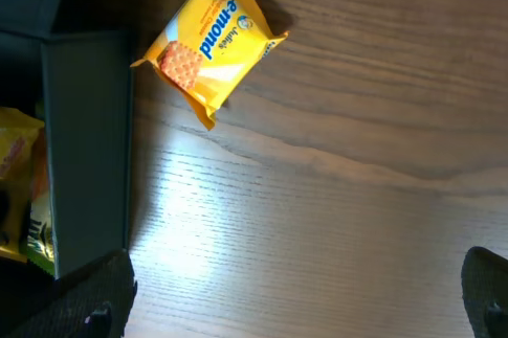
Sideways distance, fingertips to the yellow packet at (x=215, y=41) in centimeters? left 4.4
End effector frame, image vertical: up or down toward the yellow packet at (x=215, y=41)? up
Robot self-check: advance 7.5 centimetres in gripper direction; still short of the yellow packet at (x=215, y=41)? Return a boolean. true
